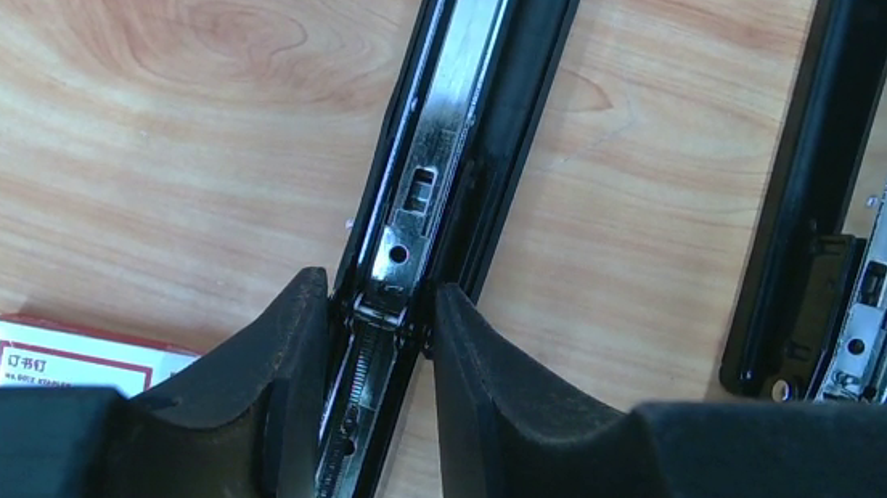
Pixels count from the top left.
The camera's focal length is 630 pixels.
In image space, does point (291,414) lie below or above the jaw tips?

below

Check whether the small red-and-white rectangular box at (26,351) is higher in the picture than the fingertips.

no

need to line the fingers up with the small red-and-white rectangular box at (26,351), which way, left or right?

left

